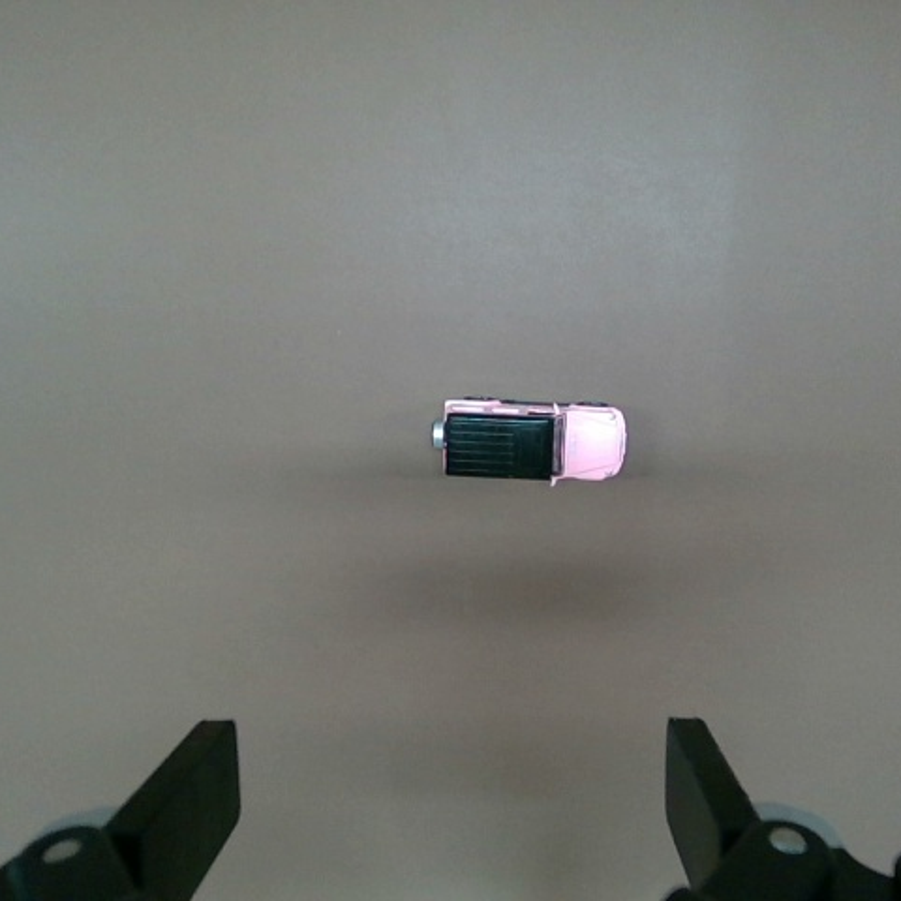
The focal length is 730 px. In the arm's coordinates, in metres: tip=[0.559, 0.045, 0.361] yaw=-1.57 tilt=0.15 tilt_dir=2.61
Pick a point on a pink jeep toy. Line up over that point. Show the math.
Pink jeep toy: at (487, 436)
Going straight down, the gripper lands at: (519, 449)
Gap right in the picture ≈ -0.021 m
Gap up in the picture ≈ 0.009 m
Picture right, in the arm's axes = (cos(yaw), sin(yaw)) = (cos(-1.57), sin(-1.57)) = (0.001, -1.000)
Picture up, in the arm's axes = (-sin(yaw), cos(yaw)) = (1.000, 0.001)
Move = gap right × picture right + gap up × picture up = -0.021 × (0.001, -1.000) + 0.009 × (1.000, 0.001) = (0.009, 0.021) m
New position = tip + move = (0.559, 0.045) + (0.009, 0.021) = (0.568, 0.066) m
Length of the move = √(0.009² + 0.021²) = 0.023 m
Lined up already (within 0.02 m)? 0.023 ≥ 0.02, so no
